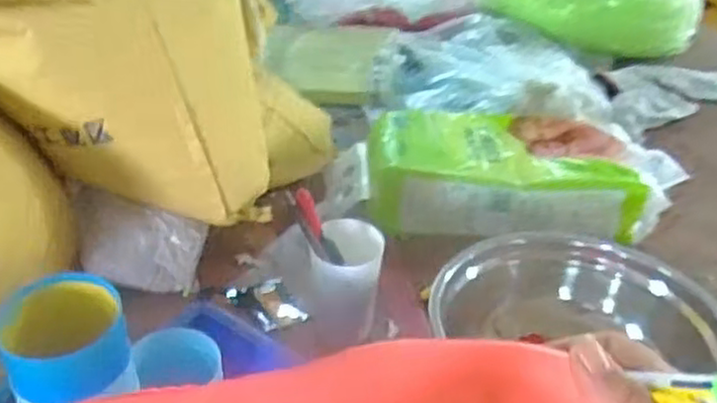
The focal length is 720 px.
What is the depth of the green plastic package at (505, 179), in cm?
81.2
